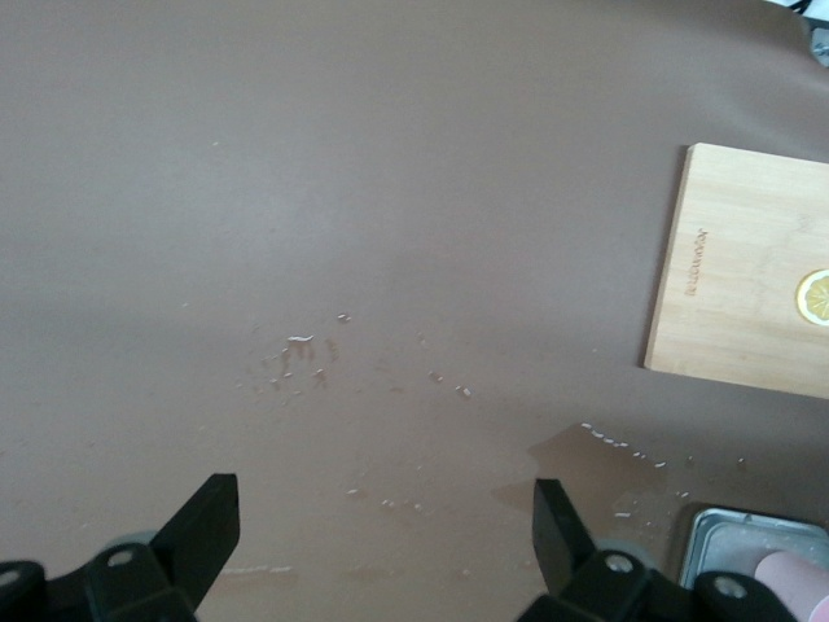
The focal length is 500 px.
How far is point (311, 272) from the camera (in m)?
0.543
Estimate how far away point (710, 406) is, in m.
0.552
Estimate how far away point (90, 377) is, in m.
0.557
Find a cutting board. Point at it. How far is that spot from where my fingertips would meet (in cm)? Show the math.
Where the fingertips would meet: at (387, 506), depth ≈ 16.4 cm
Cutting board: at (749, 232), depth ≈ 52.3 cm
Forward = object depth − fingertip depth = 52.3 − 16.4 = 35.9 cm
Right of the fingertips ≈ 35.8 cm
Down from the fingertips ≈ -15.0 cm
Distance = √(forward² + right² + down²) = √(35.9² + 35.8² + (-15.0)²) = 52.9 cm
